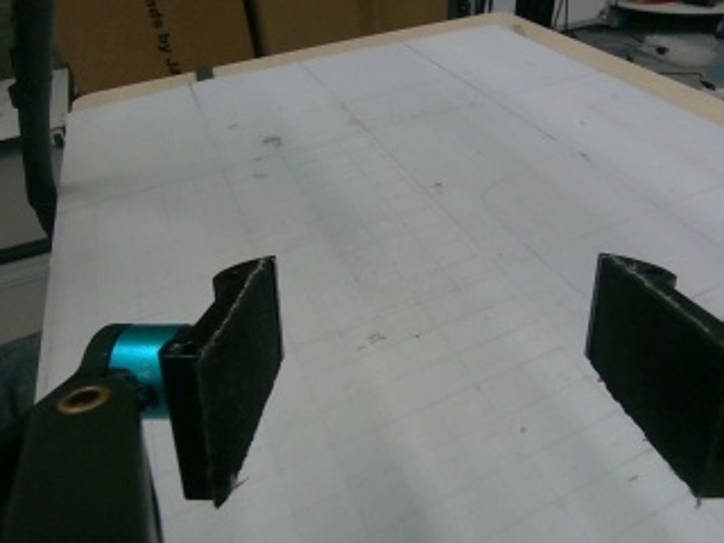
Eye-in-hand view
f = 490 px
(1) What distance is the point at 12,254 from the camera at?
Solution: 1525 mm
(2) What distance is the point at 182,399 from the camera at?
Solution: 69 mm
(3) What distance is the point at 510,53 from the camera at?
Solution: 547 mm
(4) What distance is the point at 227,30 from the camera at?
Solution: 1798 mm
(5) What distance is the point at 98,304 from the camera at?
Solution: 290 mm
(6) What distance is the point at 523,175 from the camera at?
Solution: 354 mm
